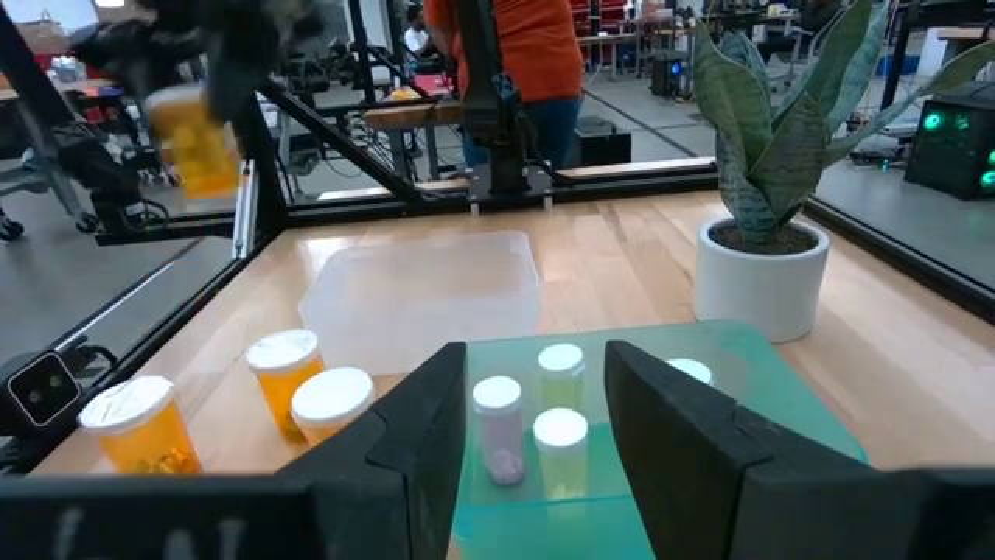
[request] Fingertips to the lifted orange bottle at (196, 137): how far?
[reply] 30.6cm
